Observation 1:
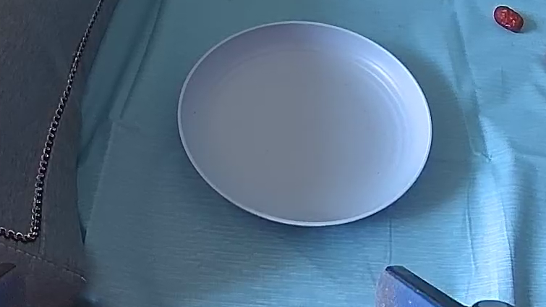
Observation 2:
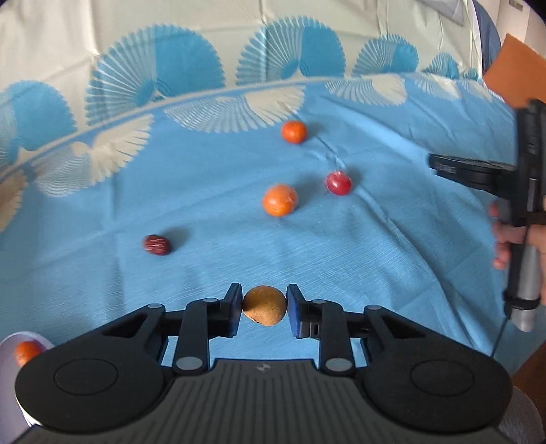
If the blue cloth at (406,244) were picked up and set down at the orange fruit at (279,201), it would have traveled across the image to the left.
